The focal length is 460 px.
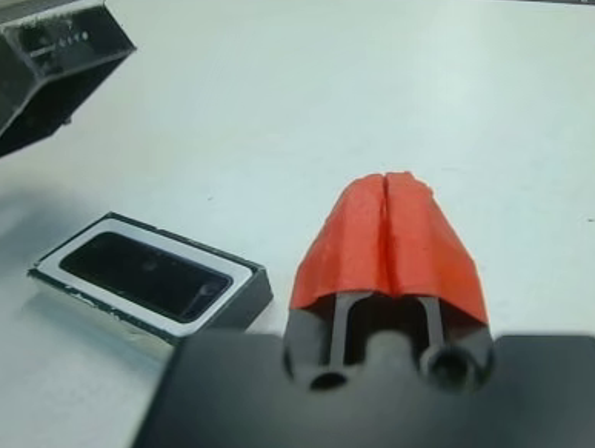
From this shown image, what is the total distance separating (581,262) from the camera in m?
0.211

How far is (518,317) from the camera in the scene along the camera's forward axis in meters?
0.193

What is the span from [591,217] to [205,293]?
21.0cm

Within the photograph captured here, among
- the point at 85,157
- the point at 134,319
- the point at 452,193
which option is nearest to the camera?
the point at 134,319

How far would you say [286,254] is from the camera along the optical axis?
25.6 centimetres

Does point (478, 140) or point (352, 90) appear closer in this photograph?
point (478, 140)

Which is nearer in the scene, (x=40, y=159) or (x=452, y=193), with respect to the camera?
(x=452, y=193)

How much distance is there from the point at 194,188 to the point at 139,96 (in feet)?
0.651

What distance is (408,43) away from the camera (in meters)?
0.499

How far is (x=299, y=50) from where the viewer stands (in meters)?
0.525

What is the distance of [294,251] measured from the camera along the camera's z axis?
257mm

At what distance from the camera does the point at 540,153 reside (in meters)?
0.294

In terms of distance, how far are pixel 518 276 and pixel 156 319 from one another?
0.552 ft

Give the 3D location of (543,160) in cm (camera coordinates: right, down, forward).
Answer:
(16.5, -4.3, 28.7)

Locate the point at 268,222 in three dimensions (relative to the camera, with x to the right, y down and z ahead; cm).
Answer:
(-1.7, -0.1, 28.2)

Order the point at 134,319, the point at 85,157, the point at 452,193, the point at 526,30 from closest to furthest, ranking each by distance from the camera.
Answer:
1. the point at 134,319
2. the point at 452,193
3. the point at 85,157
4. the point at 526,30

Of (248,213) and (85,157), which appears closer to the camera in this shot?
(248,213)

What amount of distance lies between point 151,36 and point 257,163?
399 mm

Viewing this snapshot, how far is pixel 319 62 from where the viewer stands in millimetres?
488

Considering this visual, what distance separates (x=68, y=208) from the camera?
33.4 cm

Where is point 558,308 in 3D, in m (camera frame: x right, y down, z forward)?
(0.118, 0.039, 0.192)

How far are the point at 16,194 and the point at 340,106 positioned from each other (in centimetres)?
24.6

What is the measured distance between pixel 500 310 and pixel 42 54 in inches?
9.37
